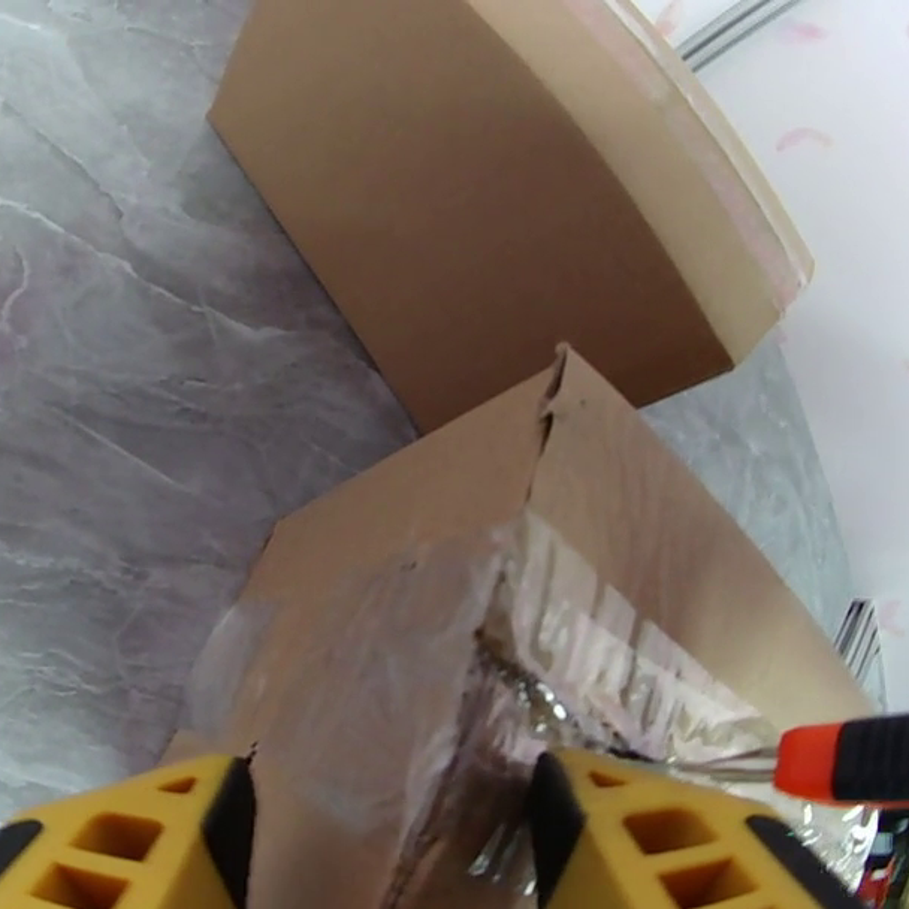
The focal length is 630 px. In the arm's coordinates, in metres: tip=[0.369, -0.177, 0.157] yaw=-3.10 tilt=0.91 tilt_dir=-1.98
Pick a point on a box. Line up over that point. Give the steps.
Box: at (504, 178)
Spot straight below the gripper: (414, 775)
Error right in the picture: about 0.049 m
Error up in the picture: about 0.163 m
Picture right, in the arm's axes = (cos(yaw), sin(yaw)) = (cos(-3.10), sin(-3.10)) = (-0.999, -0.042)
Picture up, in the arm's axes = (-sin(yaw), cos(yaw)) = (0.042, -0.999)
Move = error right * picture right + error up * picture up = 0.049 * (-0.999, -0.042) + 0.163 * (0.042, -0.999) = (-0.042, -0.165) m
Target = tip + move = (0.369, -0.177) + (-0.042, -0.165) = (0.327, -0.342) m
Length of the move = sqrt((-0.042)^2 + (-0.165)^2) = 0.170 m
Lined up to begin with (within 0.02 m)? 0.170 >= 0.02, so no
